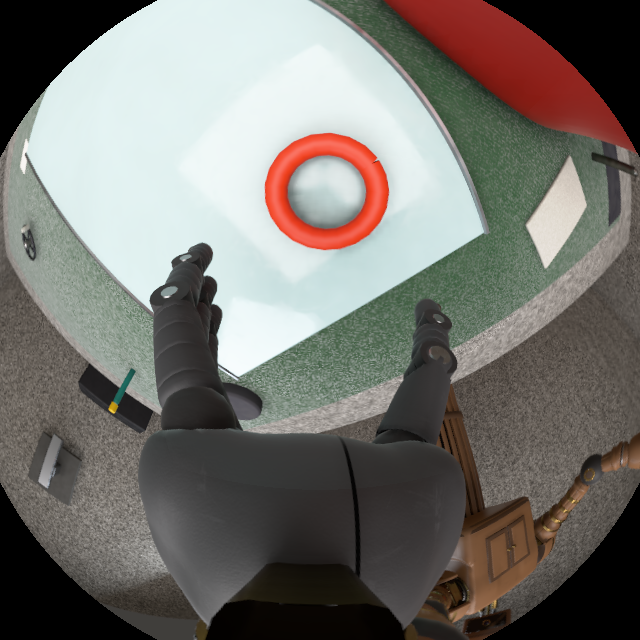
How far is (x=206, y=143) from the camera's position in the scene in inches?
6.53

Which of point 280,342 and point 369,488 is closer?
point 369,488

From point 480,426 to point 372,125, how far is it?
1.944 metres

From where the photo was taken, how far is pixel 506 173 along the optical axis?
0.170 metres

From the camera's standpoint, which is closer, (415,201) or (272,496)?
(272,496)

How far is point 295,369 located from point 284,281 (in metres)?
0.205

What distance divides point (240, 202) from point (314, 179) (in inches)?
3.57

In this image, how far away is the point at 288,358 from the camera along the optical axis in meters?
0.405

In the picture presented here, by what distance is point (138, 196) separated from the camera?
0.631 ft

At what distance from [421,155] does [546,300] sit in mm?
462

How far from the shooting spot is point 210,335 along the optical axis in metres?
0.118

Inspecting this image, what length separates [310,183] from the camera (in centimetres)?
20.7

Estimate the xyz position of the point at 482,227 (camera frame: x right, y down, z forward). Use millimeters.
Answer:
(225, -128, 221)

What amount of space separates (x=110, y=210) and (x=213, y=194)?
0.206 metres

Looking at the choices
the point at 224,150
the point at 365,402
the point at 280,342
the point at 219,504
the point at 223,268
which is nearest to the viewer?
the point at 219,504

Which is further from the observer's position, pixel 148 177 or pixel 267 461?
pixel 148 177

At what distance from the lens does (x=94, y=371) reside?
886 mm

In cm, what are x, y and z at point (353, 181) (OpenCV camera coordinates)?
(3.7, -15.3, 20.4)

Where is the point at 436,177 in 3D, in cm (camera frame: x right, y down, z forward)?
(13.7, -16.8, 19.0)

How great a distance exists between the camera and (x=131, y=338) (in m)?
0.390

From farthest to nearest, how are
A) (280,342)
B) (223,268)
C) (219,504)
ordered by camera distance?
(280,342) → (223,268) → (219,504)

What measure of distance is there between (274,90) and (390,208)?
0.194 meters

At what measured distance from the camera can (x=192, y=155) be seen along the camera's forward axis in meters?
0.173
